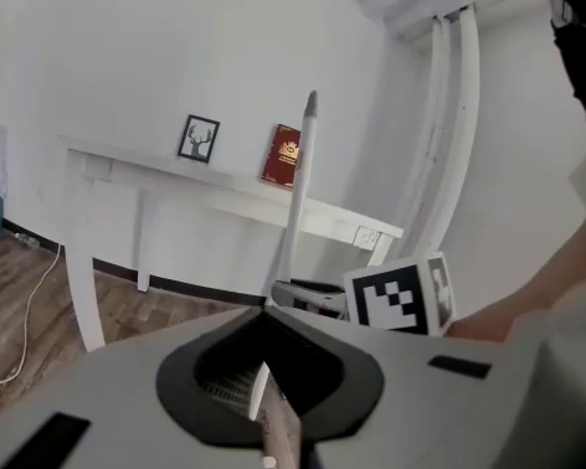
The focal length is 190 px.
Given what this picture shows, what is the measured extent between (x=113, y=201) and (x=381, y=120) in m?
1.519

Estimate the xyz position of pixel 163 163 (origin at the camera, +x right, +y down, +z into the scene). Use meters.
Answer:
(-0.208, -0.114, 0.243)

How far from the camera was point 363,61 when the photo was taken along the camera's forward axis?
2.602 feet

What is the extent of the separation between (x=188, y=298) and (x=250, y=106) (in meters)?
1.057

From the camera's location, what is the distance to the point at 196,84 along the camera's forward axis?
23.78 inches

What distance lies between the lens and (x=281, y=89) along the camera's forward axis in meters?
0.732

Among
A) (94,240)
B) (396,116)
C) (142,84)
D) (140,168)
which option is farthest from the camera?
(396,116)

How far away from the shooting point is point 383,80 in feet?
2.847

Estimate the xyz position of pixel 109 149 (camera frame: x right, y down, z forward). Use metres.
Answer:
(-0.300, -0.136, 0.199)

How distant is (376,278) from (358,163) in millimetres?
994

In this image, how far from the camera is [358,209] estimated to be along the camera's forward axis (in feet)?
3.590

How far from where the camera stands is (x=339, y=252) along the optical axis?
1.129m

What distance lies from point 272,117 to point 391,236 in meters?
0.713

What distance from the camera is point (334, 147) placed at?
918 mm

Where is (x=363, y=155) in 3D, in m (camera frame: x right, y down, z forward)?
(0.405, -0.430, 0.989)

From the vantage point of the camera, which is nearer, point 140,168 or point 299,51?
point 140,168

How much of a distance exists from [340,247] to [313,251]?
0.558 ft

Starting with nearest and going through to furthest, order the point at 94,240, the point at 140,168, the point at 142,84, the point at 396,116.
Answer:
1. the point at 140,168
2. the point at 142,84
3. the point at 94,240
4. the point at 396,116

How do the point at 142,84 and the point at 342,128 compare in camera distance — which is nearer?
the point at 142,84

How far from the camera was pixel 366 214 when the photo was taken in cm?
112.6

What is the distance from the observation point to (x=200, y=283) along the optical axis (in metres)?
0.939

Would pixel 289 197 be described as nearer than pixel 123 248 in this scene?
Yes

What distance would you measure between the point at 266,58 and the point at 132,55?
662 mm
